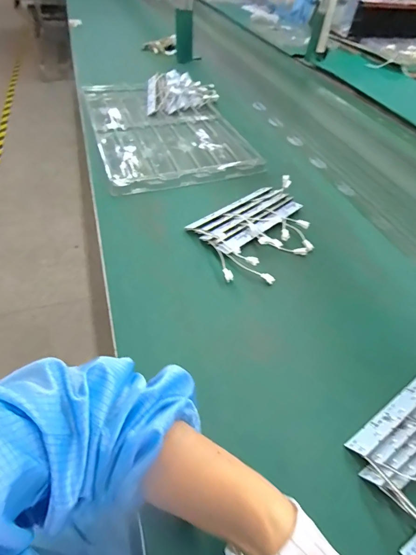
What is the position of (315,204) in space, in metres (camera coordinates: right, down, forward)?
(0.195, -0.133, 0.607)

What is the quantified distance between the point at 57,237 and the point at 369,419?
1580mm

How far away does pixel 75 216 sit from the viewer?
164.4 centimetres

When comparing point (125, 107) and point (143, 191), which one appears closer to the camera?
point (143, 191)

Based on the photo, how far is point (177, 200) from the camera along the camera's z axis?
2.002 feet

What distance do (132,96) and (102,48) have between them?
47.7cm

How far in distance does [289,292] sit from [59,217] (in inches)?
56.93

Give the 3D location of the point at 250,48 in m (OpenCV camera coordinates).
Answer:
(0.173, -0.930, 1.351)

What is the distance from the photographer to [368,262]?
52.8 cm

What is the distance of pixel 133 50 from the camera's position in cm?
126.5

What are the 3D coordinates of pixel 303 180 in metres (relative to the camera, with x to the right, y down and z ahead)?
(0.190, -0.193, 0.663)

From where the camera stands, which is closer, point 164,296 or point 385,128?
point 164,296

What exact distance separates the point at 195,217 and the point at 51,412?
408 mm

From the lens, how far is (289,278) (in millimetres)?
498

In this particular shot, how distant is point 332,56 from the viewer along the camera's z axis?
132.6cm

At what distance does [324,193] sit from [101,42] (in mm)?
1158

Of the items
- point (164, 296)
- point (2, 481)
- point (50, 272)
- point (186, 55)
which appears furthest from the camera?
point (50, 272)

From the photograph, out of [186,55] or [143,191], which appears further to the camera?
[186,55]

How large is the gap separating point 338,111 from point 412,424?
91.1 cm

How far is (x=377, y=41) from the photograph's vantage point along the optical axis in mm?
1422

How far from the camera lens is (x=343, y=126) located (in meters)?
0.91

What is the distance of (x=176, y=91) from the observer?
0.87 m

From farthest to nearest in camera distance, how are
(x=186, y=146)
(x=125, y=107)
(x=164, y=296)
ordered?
(x=125, y=107) > (x=186, y=146) > (x=164, y=296)
